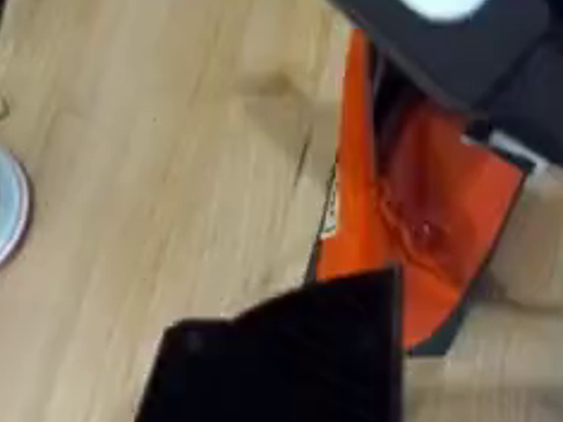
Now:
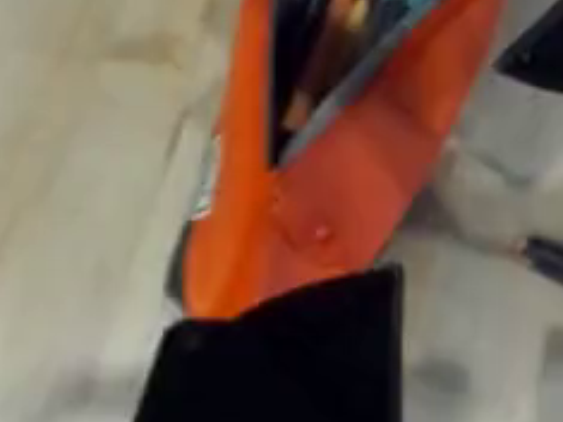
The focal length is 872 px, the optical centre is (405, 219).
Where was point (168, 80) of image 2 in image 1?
[291, 109]
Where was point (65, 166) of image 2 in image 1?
[204, 197]
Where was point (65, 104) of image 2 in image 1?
[200, 139]
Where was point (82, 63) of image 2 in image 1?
[213, 100]
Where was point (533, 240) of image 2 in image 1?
out of view
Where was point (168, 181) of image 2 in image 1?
[297, 203]
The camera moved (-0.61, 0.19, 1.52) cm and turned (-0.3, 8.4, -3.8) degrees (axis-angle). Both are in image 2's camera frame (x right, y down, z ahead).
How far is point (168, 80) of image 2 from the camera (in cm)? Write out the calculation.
Match in image 1: (291, 109)
Lens distortion: small
Without the rotation = (291, 109) rotated by (0.3, -8.4, 3.8) degrees = (165, 89)
Parallax in y = 89 − 80 = 9 px, too small to triangulate
Depth ≈ 43.3 cm
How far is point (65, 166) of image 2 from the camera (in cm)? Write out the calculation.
Match in image 1: (204, 197)
Lens distortion: small
Without the rotation = (204, 197) rotated by (0.3, -8.4, 3.8) degrees = (66, 173)
Parallax in y = 173 − 166 = 7 px, too small to triangulate
Depth ≈ 41.5 cm
